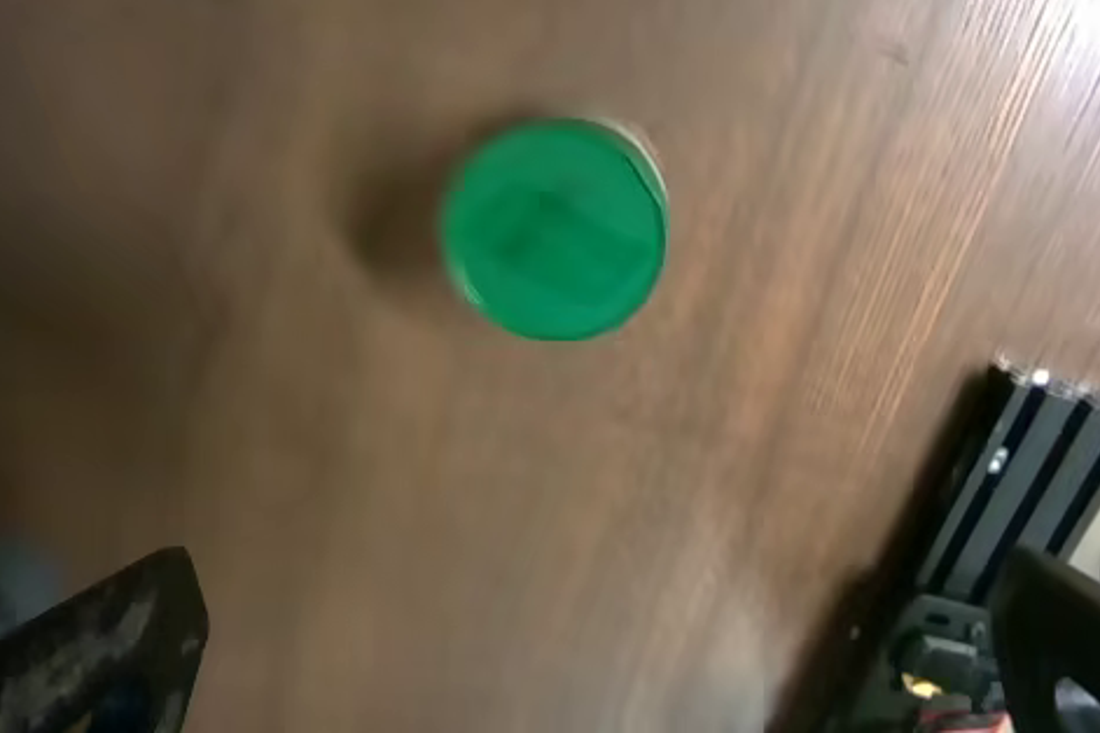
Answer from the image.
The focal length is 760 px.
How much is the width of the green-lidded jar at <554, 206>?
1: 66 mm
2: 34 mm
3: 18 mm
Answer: 1: 66 mm
